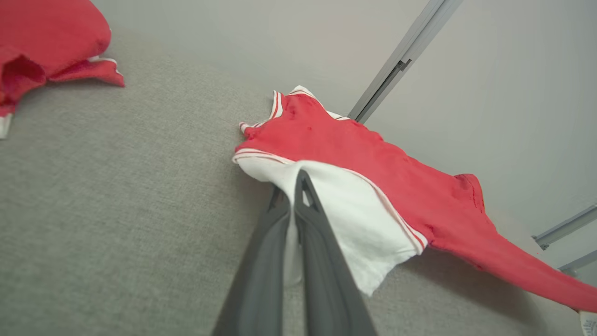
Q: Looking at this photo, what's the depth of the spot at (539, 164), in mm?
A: 770mm
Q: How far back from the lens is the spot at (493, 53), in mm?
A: 578mm
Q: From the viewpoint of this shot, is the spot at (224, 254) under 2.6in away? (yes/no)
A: No
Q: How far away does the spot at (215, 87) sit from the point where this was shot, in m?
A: 0.31m
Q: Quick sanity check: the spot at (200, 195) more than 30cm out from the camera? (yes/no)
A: No
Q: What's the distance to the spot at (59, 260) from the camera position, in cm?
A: 11cm
